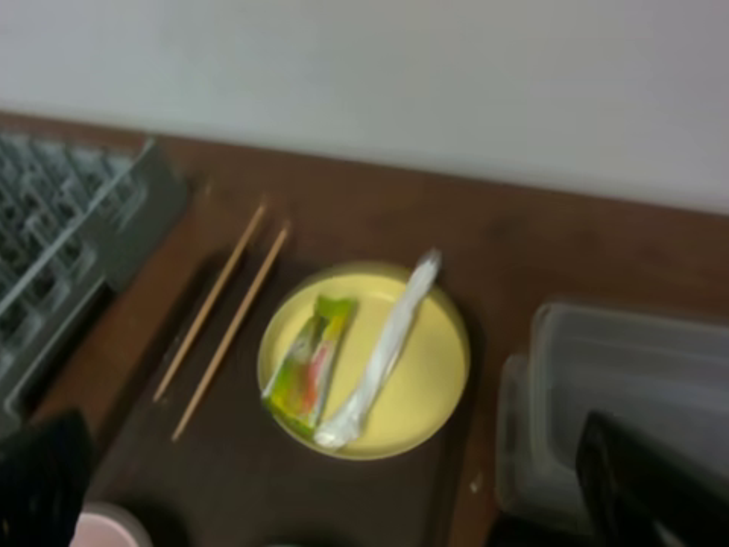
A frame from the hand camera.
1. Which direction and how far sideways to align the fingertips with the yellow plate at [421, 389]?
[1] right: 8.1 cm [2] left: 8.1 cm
[1]
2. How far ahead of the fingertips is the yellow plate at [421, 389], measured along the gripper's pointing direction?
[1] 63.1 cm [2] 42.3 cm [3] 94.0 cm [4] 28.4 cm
[4]
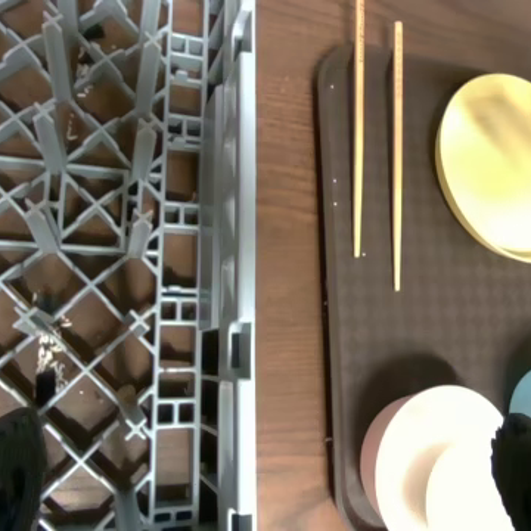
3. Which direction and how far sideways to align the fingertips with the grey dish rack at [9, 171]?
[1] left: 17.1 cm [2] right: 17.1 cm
[1]
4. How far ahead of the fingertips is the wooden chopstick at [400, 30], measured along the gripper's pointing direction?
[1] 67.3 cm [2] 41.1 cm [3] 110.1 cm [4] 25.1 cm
[2]
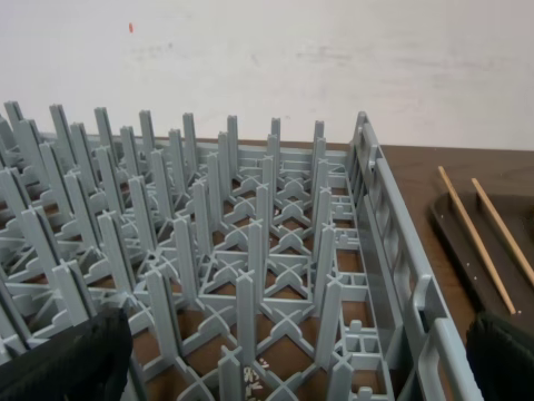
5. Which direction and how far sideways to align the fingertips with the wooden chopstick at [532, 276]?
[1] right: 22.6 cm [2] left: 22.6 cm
[1]
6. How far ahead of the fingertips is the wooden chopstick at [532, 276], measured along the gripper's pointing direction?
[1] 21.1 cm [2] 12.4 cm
[1]
